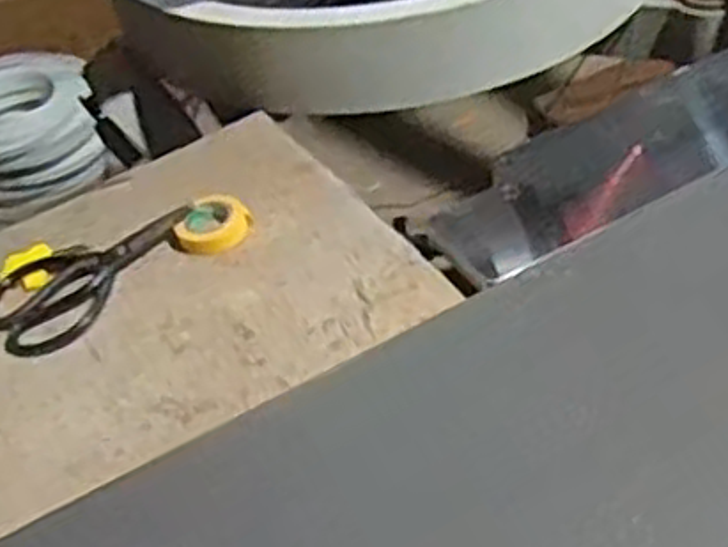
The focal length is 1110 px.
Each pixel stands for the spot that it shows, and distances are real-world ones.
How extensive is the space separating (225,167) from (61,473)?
0.372 meters

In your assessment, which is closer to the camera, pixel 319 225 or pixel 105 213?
pixel 319 225

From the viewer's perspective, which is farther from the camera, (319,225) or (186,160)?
(186,160)

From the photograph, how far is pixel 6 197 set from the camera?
2.469 m

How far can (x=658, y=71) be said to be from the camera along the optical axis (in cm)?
129.2

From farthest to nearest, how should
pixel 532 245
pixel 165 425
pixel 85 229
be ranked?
1. pixel 532 245
2. pixel 85 229
3. pixel 165 425

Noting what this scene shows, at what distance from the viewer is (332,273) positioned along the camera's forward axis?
0.919m

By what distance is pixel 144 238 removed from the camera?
96.8 cm

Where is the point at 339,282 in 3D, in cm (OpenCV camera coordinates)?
(-2.0, 0.7, 90.9)

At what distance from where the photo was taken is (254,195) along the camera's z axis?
3.301ft

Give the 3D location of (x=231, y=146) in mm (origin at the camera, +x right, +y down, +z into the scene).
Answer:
(-131, -126, 1100)

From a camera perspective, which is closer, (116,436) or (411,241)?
(116,436)

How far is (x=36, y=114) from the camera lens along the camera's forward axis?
2.518 meters

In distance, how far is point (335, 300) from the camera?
895 millimetres

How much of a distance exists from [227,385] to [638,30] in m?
0.702

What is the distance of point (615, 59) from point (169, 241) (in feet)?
1.922

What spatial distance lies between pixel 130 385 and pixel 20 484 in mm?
111

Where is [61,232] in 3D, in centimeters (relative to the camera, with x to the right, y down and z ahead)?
(-28.7, -3.8, 105.8)

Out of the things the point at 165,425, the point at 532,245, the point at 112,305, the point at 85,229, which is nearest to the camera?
the point at 165,425

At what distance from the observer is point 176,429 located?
826 millimetres

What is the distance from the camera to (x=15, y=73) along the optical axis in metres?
2.495

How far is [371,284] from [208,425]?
0.178m

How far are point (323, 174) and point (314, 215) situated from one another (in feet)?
0.171
